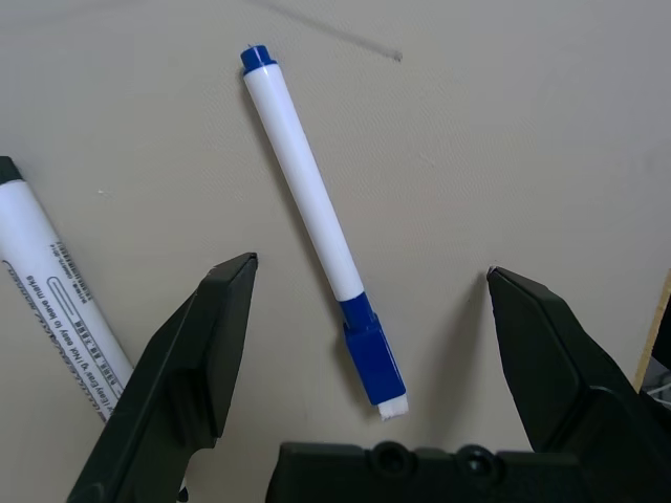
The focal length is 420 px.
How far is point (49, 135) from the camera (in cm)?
13.2
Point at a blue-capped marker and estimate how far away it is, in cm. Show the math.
Pixel: (320, 226)
Edge pixels: (250, 46), (395, 415)
Size in the image = sqrt((395 - 250)^2 + (415 - 46)^2) = 396 px
Actual size ≈ 13.3 cm
Depth = focal length * actual size / size in the image = 420 * 13.3 / 396 = 14.1 cm
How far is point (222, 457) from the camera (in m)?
0.162
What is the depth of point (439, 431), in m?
0.163
